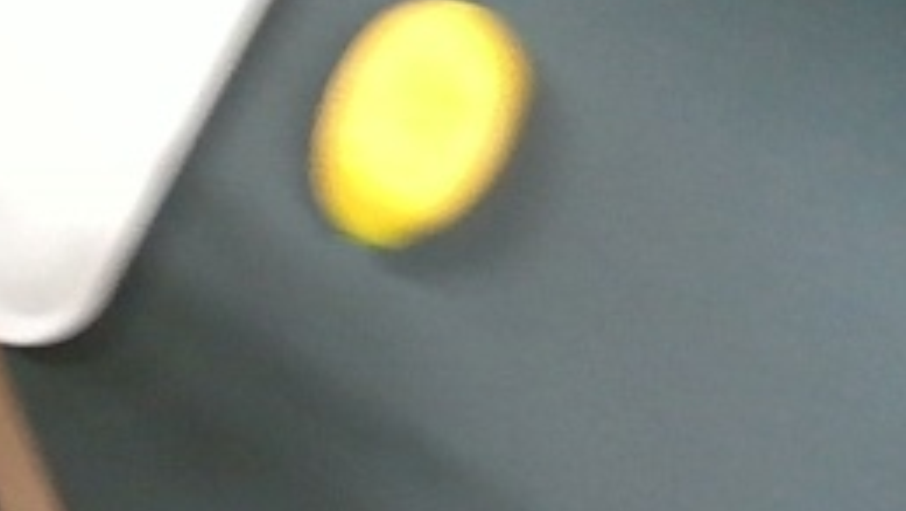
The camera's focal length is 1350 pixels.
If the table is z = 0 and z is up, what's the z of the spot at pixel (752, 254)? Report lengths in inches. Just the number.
0.0

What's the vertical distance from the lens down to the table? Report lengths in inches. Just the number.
18.9

